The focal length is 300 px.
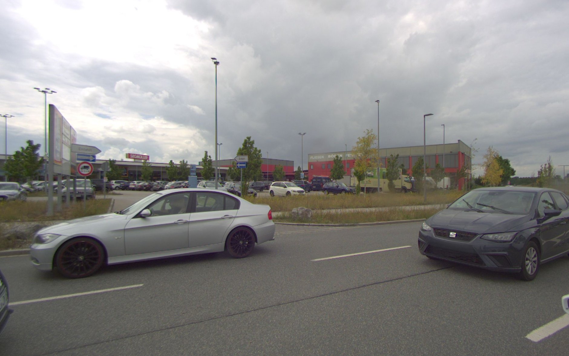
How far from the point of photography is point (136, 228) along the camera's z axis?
17.1 ft

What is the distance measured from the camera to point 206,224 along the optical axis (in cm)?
584

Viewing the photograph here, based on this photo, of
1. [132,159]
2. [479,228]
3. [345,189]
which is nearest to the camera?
[479,228]

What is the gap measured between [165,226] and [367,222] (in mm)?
8438

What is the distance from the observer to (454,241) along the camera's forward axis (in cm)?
501

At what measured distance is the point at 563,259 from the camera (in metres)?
5.79

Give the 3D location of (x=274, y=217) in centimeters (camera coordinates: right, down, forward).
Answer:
(-21, 84, 659)

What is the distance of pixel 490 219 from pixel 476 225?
8.4 inches

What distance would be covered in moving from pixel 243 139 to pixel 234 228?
705 inches

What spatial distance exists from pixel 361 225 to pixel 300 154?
46.4 metres

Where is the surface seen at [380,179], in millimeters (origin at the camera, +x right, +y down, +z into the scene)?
(12680, 218, 39342)

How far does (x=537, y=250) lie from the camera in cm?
481

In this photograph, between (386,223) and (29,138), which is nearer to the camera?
(386,223)

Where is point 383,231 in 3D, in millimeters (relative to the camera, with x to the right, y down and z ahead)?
(3135, 1644, 9433)

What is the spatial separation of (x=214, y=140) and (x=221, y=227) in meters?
18.1

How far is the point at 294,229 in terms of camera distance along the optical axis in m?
6.94

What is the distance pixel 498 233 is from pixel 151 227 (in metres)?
5.77

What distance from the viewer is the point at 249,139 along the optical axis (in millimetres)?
23827

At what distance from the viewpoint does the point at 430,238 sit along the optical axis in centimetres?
512

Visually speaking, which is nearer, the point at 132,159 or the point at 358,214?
the point at 358,214

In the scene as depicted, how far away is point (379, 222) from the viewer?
12192 mm

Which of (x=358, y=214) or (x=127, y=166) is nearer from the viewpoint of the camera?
(x=358, y=214)

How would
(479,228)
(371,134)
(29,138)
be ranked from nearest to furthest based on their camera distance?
(479,228), (371,134), (29,138)
